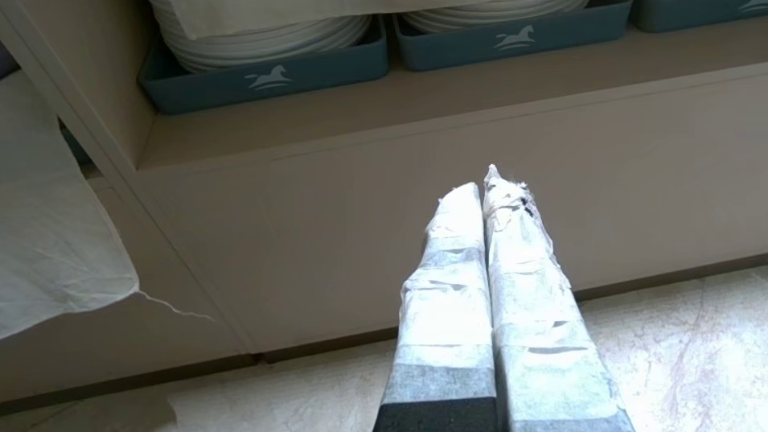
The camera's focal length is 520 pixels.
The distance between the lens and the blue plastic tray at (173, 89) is 53.2 centimetres.
